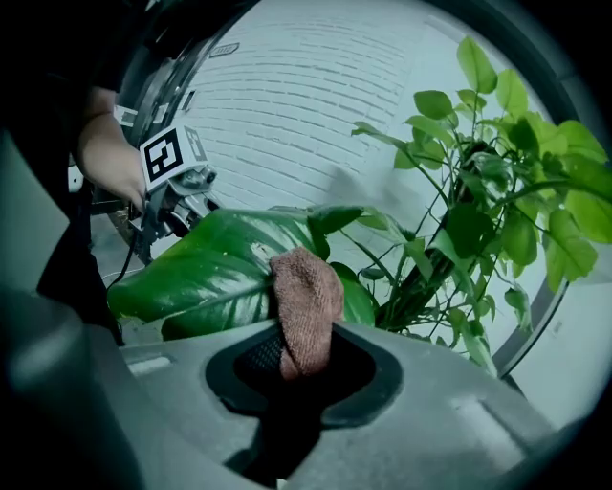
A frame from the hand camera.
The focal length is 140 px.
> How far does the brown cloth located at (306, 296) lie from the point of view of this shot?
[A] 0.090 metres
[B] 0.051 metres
A
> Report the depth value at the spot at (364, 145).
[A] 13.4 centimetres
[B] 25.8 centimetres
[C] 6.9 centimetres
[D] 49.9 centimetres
D
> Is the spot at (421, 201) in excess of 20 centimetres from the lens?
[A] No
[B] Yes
B
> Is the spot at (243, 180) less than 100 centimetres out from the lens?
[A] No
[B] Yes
B
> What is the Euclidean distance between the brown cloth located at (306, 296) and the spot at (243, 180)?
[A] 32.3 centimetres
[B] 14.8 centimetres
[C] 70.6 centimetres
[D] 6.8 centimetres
C
